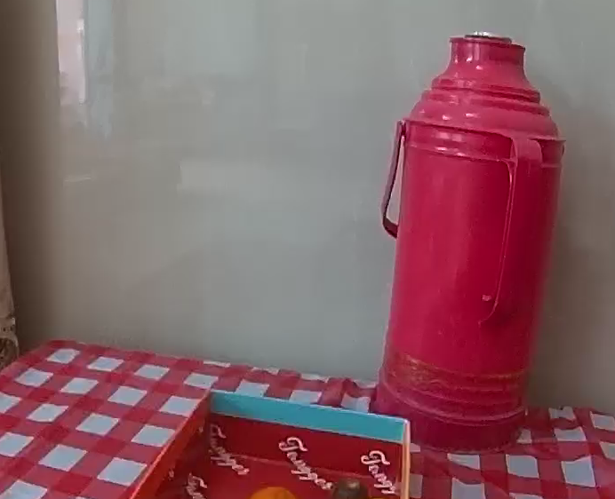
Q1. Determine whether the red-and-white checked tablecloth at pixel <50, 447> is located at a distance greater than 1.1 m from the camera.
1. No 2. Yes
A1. 1

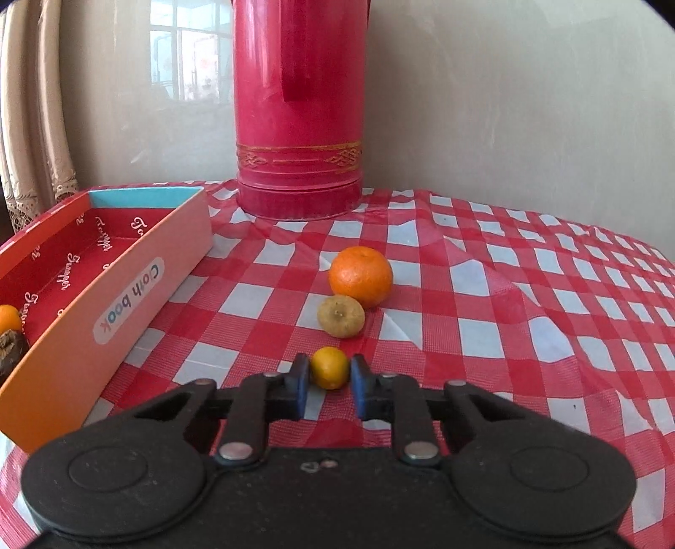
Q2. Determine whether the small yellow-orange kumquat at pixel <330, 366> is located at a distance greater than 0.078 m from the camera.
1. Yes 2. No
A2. 1

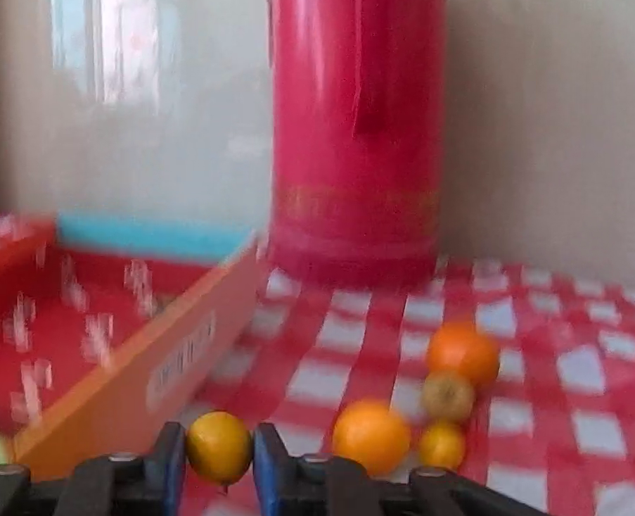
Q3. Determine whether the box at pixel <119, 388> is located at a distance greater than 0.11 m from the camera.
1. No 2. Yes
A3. 2

